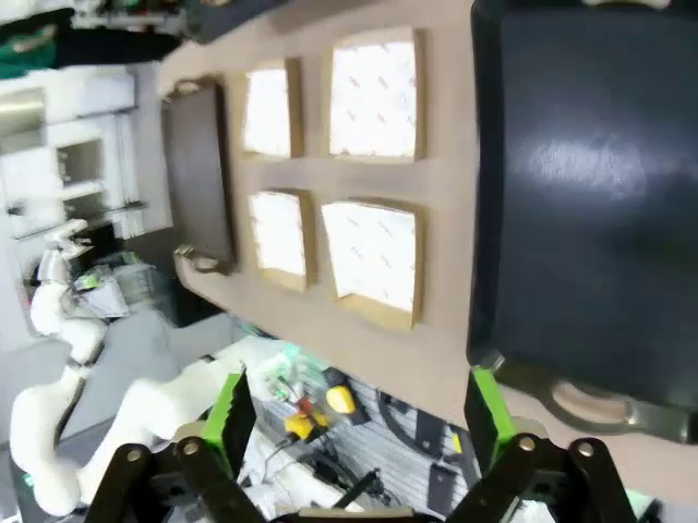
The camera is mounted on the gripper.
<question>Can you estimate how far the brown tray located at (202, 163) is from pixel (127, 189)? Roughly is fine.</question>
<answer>349 cm</answer>
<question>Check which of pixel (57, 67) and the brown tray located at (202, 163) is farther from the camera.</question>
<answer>pixel (57, 67)</answer>
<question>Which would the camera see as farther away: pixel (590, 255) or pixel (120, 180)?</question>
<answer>pixel (120, 180)</answer>
